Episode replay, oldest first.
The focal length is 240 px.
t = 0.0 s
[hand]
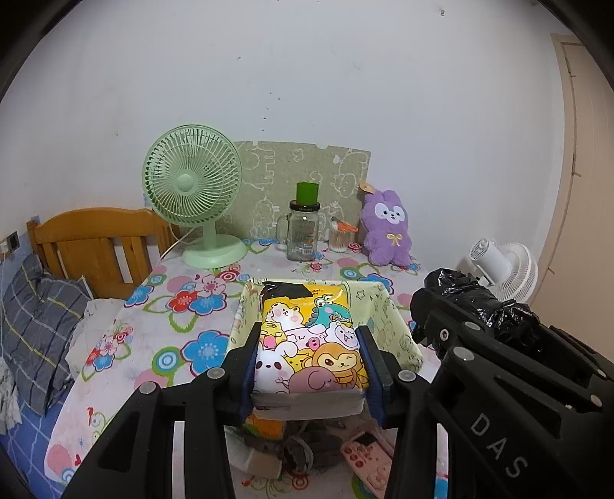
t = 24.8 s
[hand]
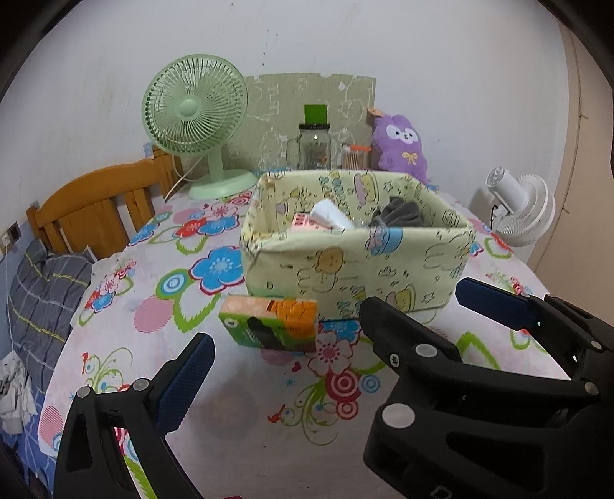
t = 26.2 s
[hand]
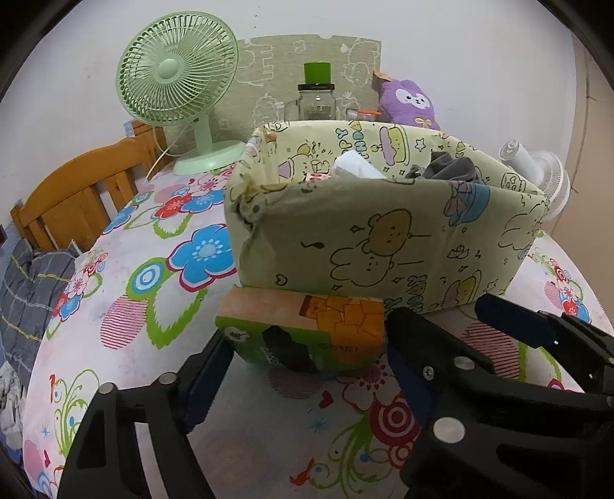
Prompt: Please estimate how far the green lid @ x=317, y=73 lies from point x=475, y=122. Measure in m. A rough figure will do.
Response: 0.55 m.

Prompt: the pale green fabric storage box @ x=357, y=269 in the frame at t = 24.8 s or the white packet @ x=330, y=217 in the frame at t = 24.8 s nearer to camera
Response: The pale green fabric storage box.

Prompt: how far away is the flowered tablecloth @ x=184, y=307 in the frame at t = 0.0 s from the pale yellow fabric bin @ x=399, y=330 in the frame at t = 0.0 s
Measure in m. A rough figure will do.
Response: 0.36 m.

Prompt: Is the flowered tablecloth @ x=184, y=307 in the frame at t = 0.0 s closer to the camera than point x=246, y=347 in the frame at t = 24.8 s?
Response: No.

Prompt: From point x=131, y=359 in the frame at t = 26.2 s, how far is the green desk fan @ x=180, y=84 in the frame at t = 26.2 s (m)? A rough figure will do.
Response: 0.37 m.

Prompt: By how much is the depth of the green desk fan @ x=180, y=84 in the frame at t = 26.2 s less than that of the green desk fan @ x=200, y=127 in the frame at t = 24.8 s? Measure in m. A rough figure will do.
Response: 0.11 m.

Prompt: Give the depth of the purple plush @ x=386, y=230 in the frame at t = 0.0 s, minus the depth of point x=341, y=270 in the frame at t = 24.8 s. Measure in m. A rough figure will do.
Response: 0.41 m.

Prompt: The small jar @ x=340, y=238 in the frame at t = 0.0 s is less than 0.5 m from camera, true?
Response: No.

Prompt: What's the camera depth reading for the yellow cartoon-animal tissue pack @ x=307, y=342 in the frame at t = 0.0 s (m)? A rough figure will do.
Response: 0.10 m.

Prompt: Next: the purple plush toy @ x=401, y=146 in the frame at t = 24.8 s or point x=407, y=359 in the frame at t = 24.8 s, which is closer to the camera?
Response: Point x=407, y=359 in the frame at t = 24.8 s.

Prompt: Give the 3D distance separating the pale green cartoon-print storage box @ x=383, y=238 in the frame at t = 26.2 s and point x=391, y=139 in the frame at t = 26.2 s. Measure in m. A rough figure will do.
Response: 0.16 m.

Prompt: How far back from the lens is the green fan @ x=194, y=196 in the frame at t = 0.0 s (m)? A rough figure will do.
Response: 0.40 m.

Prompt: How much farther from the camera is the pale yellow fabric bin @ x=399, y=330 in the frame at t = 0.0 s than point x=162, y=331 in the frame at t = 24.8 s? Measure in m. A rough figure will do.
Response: 0.05 m.

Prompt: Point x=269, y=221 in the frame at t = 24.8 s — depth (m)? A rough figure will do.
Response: 0.25 m.

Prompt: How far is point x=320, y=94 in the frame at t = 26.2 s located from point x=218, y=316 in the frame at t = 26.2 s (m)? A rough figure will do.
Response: 0.44 m.

